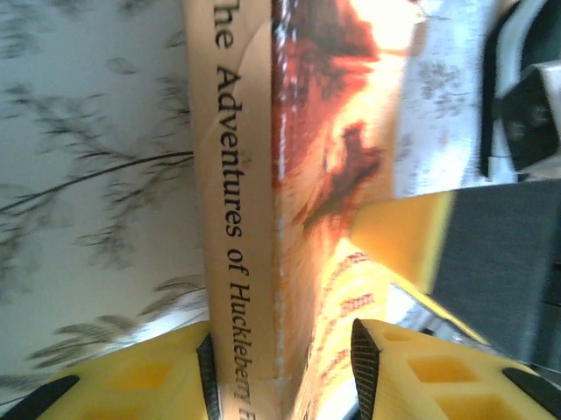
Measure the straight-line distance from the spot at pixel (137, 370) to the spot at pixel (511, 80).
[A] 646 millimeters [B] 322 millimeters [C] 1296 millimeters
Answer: B
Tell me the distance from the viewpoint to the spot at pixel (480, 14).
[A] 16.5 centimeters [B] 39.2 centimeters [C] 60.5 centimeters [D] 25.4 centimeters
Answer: D
